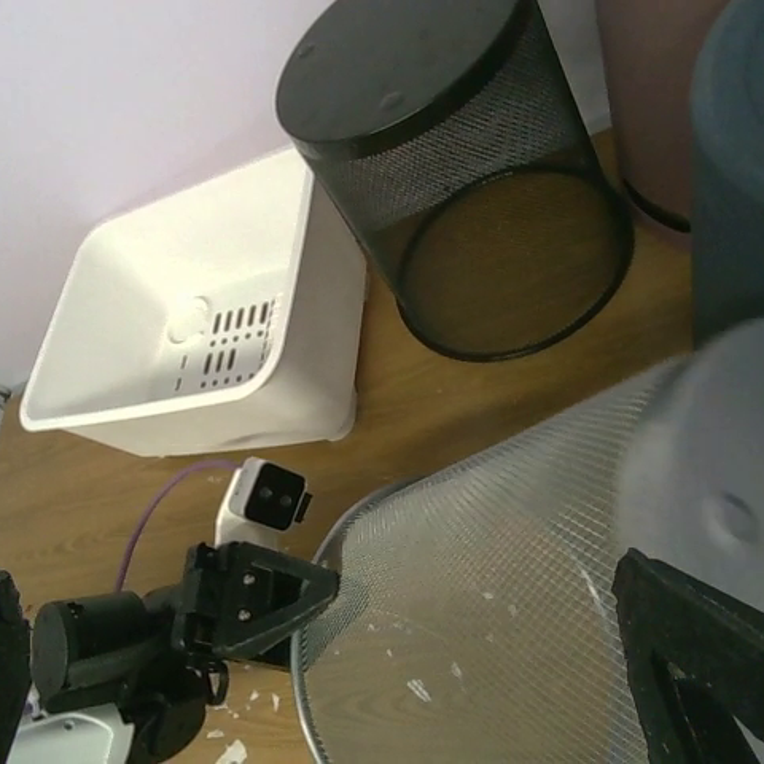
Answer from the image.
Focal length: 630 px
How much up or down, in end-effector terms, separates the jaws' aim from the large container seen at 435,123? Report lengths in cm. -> Up 4.7 centimeters.
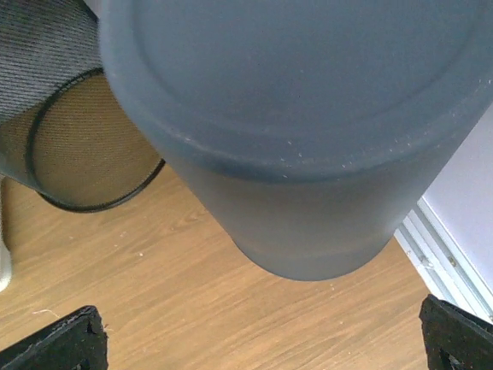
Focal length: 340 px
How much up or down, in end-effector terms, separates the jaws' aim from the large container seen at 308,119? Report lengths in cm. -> Up 4.6 centimeters.
